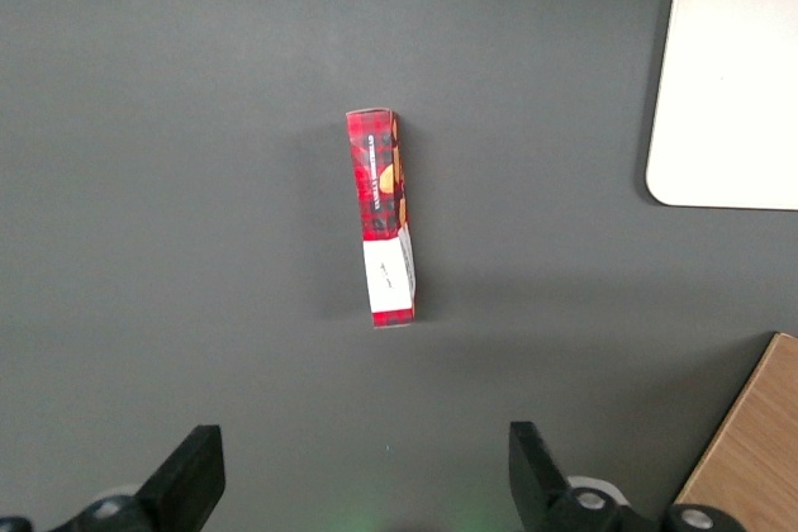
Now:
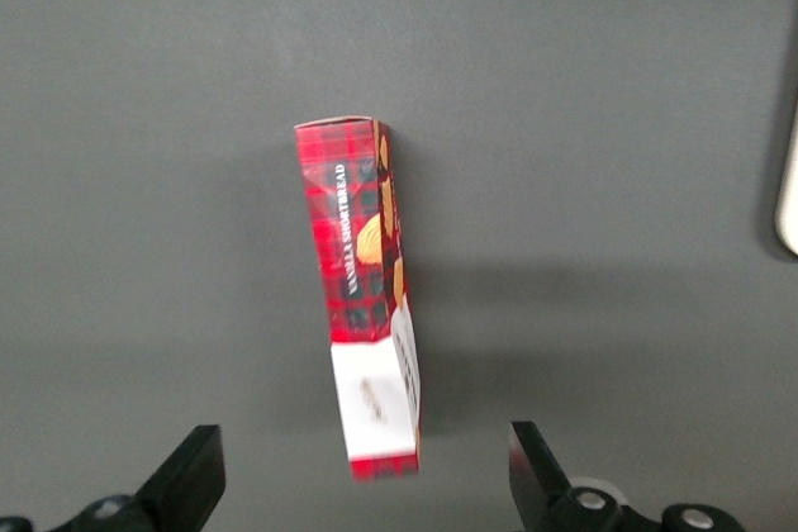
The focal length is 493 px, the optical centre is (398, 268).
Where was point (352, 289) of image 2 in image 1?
[376, 207]
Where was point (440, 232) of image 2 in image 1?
[430, 182]
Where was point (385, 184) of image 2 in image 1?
[395, 149]
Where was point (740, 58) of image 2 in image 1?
[619, 72]
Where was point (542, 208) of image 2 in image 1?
[496, 167]
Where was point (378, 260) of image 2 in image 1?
[391, 191]
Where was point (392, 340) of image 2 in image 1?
[399, 241]
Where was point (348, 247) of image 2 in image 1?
[375, 182]
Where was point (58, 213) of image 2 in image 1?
[182, 168]
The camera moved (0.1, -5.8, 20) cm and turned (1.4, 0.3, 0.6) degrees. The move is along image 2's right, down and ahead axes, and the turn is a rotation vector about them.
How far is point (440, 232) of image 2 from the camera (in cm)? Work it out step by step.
Match in image 1: (430, 182)
Lens distortion: small
Corrected for the turn = (430, 182) rotated by (-1.4, -0.3, -0.6) degrees = (426, 194)
Shift in y = 194 − 232 = -38 px
Pixels from centre = 194 − 268 = -74 px
Depth = (focal length × move down − pixels from centre × move ahead) ÷ shift = (493 × (-5.8) − (-74) × 20) ÷ (-38) = (-2859.4 − (-1480)) ÷ (-38) = -1379.4 ÷ (-38) = 36.3 cm
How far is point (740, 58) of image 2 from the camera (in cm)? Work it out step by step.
Match in image 1: (619, 72)
Lens distortion: small
Corrected for the turn = (619, 72) rotated by (-1.4, -0.3, -0.6) degrees = (612, 84)
Shift in x = 612 − 740 = -128 px
Pixels from centre = 612 − 398 = 214 px
Depth = (focal length × move right − pixels from centre × move ahead) ÷ shift = (493 × 0.1 − 214 × 20) ÷ (-128) = (49.3 − 4280) ÷ (-128) = -4230.7 ÷ (-128) = 33.1 cm
